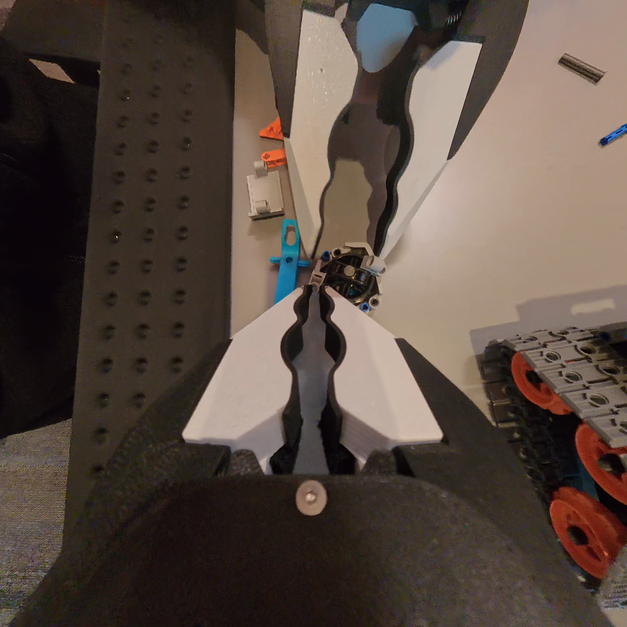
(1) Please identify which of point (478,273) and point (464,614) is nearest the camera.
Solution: Point (464,614)
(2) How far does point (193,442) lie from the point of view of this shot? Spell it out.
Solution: Sixty-three millimetres
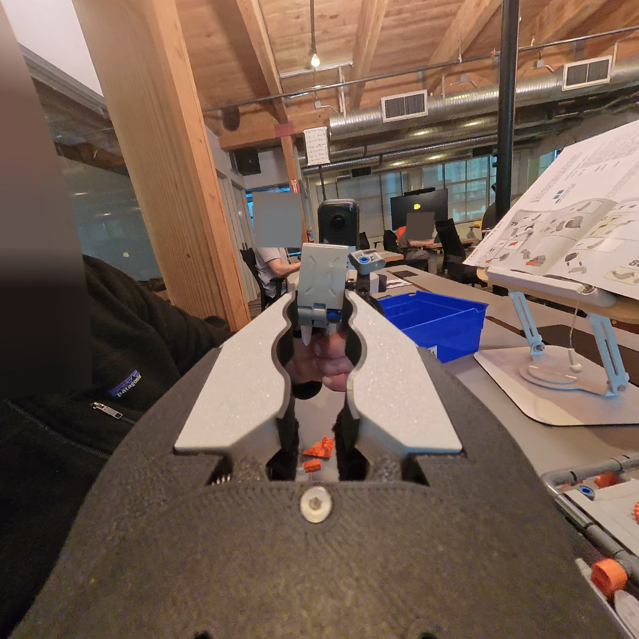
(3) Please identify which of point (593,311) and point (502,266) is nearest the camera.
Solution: Point (593,311)
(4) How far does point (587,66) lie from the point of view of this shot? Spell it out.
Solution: Three thousand eight hundred seventy-six millimetres
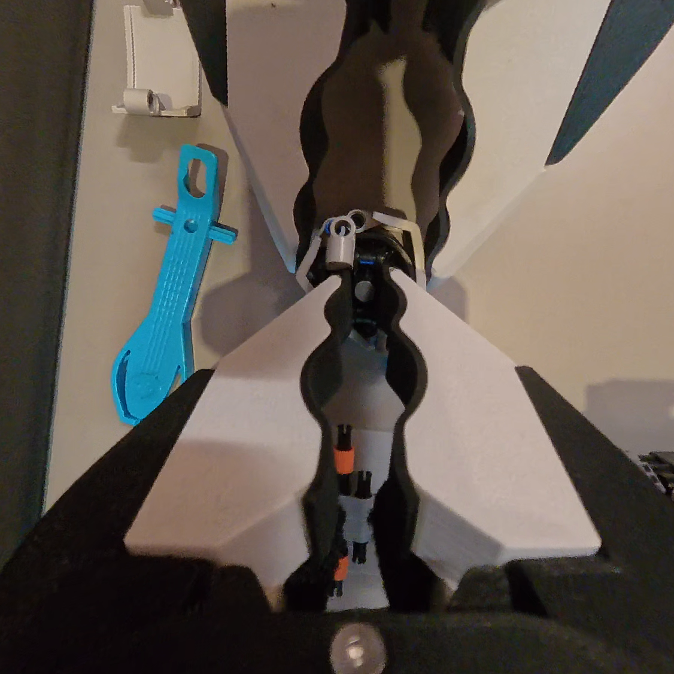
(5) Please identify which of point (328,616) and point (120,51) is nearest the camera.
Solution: Point (328,616)
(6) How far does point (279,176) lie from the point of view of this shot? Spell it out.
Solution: One hundred twenty-seven millimetres
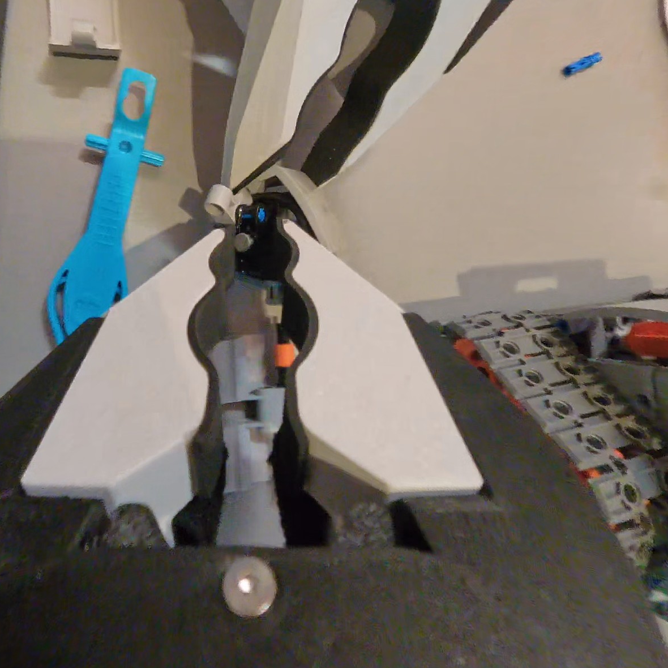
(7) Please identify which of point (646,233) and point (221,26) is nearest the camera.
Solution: Point (221,26)
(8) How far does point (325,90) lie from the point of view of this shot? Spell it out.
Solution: One hundred eighty-four millimetres
